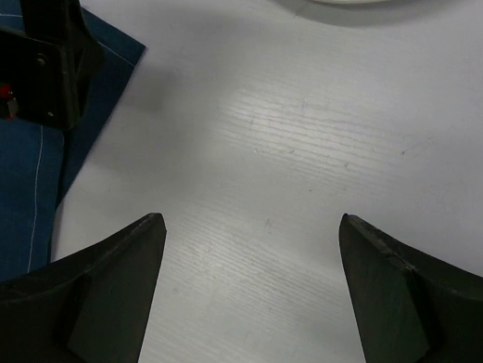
**The gripper should line up with the navy cloth at pixel (17, 166); which way should it move sideways?**
Left

**Quick check: if the gripper pushes 200 millimetres straight ahead, do the fingertips stop short of the navy cloth at pixel (17, 166)? Reply YES or NO.**
NO

